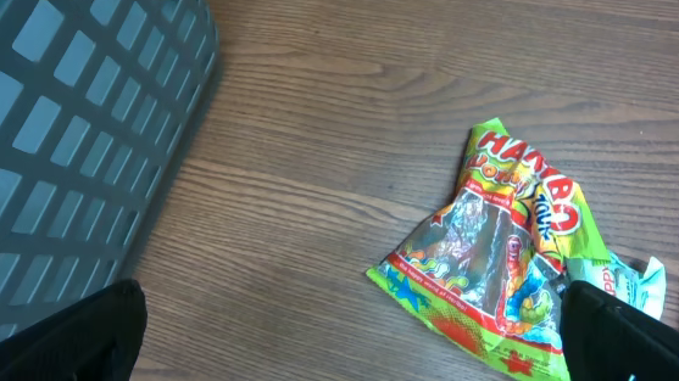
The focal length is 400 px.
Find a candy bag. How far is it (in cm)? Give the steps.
Location: (472, 273)
Edge pixels: (455, 342), (572, 183)
Span in pixels = sqrt((572 - 455)^2 + (342 - 183)^2) = 197 px
True span: about 13.4 cm
Distance from the camera = focal length * true span / span in pixels = 400 * 13.4 / 197 = 27.2 cm
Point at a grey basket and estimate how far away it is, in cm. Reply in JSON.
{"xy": [87, 40], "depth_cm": 19.7}
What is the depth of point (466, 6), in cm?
37.3
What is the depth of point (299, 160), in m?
0.341
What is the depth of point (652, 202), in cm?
30.3
